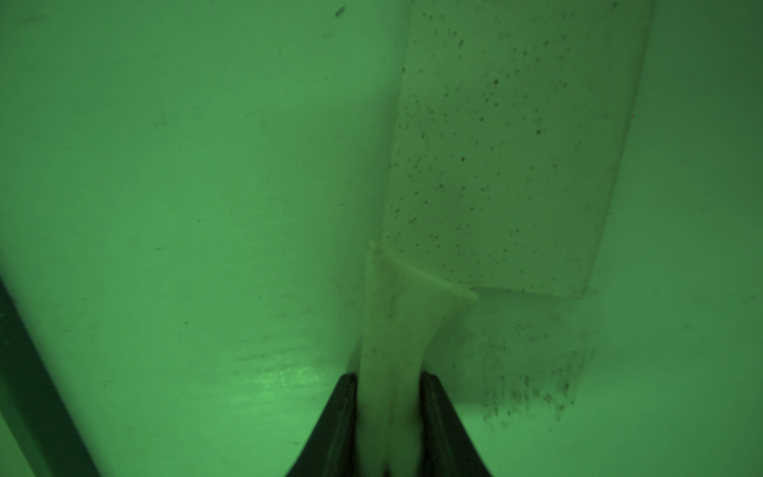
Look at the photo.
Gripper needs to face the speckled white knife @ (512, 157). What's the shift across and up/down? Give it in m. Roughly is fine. Right by 0.04 m; up by 0.07 m
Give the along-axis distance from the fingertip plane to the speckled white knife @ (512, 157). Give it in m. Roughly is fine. ~0.02 m
